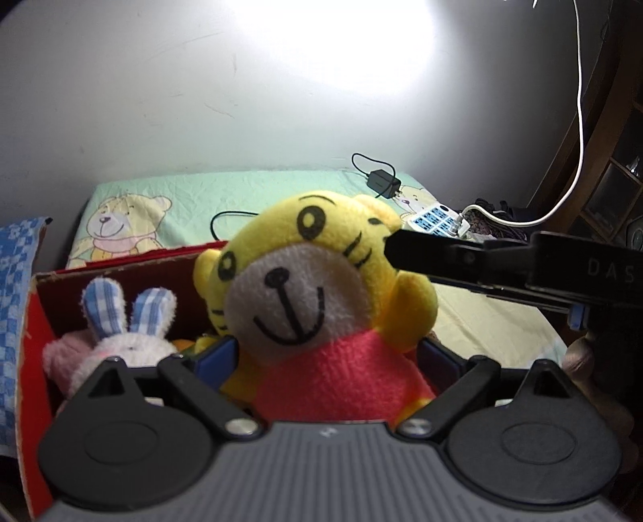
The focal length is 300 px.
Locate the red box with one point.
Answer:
(34,341)

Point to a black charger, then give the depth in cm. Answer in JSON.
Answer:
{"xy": [384, 183], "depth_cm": 62.9}

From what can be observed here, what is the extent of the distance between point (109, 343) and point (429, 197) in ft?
2.358

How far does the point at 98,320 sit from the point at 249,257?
11.0 centimetres

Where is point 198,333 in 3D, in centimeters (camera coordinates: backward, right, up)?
(-26.1, -12.8, -6.4)

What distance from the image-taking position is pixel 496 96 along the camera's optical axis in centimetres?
70.6

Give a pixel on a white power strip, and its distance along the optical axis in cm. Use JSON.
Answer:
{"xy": [436, 219], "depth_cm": 56.1}

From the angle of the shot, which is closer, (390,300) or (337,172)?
(390,300)

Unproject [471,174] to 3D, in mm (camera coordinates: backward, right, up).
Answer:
(-921, 486, 319)

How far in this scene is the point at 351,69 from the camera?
517mm

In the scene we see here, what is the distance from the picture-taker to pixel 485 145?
84.7cm

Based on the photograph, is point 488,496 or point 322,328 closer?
point 488,496

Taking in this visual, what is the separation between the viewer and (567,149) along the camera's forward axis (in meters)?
1.016

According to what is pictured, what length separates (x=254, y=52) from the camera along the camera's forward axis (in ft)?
1.378

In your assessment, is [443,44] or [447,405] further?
[443,44]

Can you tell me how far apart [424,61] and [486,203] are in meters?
0.622

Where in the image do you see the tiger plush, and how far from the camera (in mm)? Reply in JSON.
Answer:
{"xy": [318, 305], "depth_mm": 138}

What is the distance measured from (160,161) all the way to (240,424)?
1.895 feet

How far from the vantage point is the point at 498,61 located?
60.9cm

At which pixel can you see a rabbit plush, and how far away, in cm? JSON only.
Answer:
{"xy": [129, 337], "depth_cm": 13.5}

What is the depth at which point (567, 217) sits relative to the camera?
1171 mm

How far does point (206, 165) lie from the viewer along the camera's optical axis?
54.1 cm
